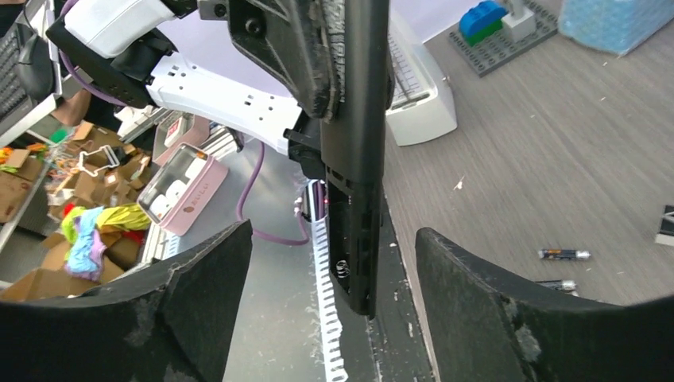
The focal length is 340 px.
Which one is deeper in the image, the remote control seen at 355,199 or the surface at 98,272?
Answer:
The surface at 98,272.
Which one is deeper in the image, the Lego plate seen at 509,36 or the surface at 335,56?
Answer:
The Lego plate seen at 509,36.
Which one is deeper in the image, the surface at 22,129 or the surface at 87,285?
Answer:
The surface at 87,285.
Which one is deeper in the image, the surface at 441,114 or the surface at 351,216?
Answer:
The surface at 441,114.
Q: distance between the Lego plate seen at 509,36 and the remote control seen at 355,199? No need to be exact. Spell it out.
Answer:
Fifty-one centimetres.
What distance is the surface at 623,47 from the camera at? No need to be exact. Spell it out.
Answer:
Forty centimetres.
Judging from the image, how far is the surface at 623,47 from the surface at 22,129? No need to be exact. Spell it out.
Answer:
Ninety-two centimetres.
How far is it from the surface at 351,216 over to the surface at 335,56? No need to be exact. Spell it out.
Answer:
Six centimetres.
